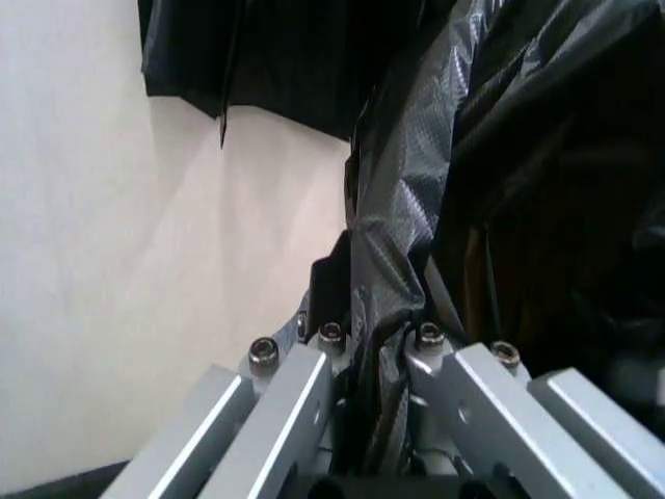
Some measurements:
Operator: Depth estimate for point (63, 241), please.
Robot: roughly 0.320 meters
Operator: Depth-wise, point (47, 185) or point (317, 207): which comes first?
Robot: point (47, 185)
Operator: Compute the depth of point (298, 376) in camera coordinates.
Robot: roughly 0.078 meters
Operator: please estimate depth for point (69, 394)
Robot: roughly 0.375 meters
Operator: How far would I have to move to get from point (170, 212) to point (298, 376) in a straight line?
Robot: roughly 0.320 meters
